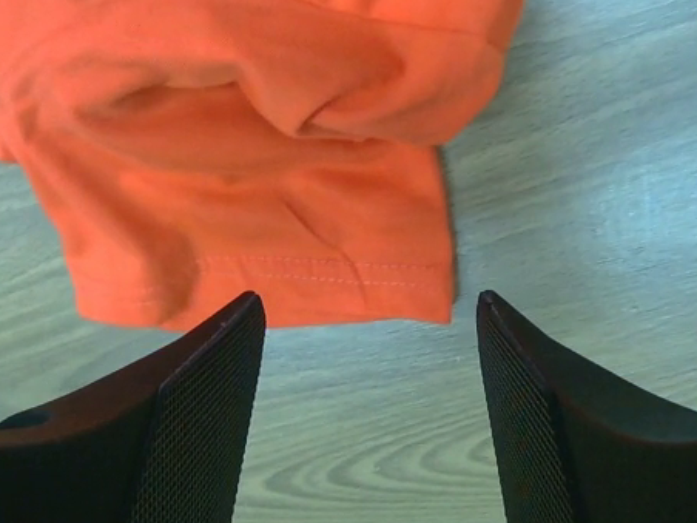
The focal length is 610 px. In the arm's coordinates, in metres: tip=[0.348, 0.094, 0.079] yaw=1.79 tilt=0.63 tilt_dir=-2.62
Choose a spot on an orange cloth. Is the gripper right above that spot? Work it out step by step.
Orange cloth: at (224, 51)
Where the gripper would land: (411, 234)
Error right in the image ≈ -0.037 m
Error up in the image ≈ 0.060 m
Image right, in the arm's axes = (cos(yaw), sin(yaw)) = (cos(1.79), sin(1.79)) = (-0.217, 0.976)
Image up, in the arm's axes = (-sin(yaw), cos(yaw)) = (-0.976, -0.217)
Move = error right · image right + error up · image up = -0.037 · (-0.217, 0.976) + 0.060 · (-0.976, -0.217) = (-0.051, -0.049) m
Goal = tip + move = (0.348, 0.094) + (-0.051, -0.049) = (0.297, 0.045) m
Distance to move = √((-0.051)² + (-0.049)²) = 0.071 m
Lined up (within 0.02 m)? 0.071 ≥ 0.02, so no
